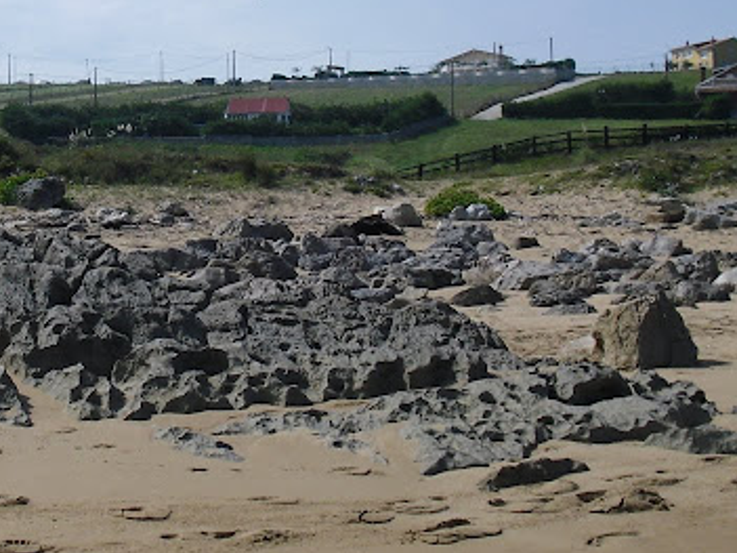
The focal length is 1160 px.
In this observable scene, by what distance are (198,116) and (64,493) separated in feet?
168

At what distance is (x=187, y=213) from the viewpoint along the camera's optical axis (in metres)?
23.9

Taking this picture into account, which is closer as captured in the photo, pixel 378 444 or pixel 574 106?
pixel 378 444

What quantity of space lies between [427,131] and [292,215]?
2952 cm

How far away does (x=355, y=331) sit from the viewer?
7869 millimetres

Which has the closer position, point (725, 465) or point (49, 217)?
point (725, 465)

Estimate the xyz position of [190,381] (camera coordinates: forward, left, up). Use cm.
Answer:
(685, 105, -61)

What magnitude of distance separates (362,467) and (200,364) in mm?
1740

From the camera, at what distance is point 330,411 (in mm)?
6774

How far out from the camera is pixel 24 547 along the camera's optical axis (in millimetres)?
4439

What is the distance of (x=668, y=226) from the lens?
22193mm

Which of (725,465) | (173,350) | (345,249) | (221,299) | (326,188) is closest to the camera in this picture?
(725,465)

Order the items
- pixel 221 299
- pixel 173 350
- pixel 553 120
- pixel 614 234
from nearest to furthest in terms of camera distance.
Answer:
1. pixel 173 350
2. pixel 221 299
3. pixel 614 234
4. pixel 553 120

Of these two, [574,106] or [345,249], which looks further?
[574,106]

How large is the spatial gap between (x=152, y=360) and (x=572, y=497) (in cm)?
280

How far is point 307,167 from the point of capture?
3535 cm

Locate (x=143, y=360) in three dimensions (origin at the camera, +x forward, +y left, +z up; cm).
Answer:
(708, 137, -51)

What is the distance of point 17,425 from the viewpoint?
6.18 meters

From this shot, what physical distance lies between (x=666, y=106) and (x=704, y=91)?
6.24 ft

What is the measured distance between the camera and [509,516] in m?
5.10

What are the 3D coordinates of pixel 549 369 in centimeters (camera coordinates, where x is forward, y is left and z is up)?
(747, -109, -55)

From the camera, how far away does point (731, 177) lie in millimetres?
31134

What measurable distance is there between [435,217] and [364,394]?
60.7 feet
